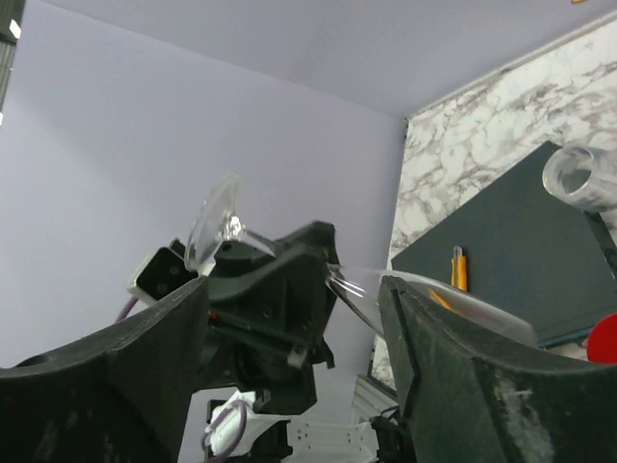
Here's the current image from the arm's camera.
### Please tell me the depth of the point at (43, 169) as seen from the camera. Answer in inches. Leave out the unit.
30.7

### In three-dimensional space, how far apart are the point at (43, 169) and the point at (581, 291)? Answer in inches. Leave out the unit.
38.9

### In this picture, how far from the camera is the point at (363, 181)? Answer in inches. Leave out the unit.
41.7

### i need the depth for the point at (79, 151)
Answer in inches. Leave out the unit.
31.7

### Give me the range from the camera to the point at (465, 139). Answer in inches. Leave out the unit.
32.7

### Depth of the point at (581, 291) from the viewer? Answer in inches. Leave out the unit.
19.8

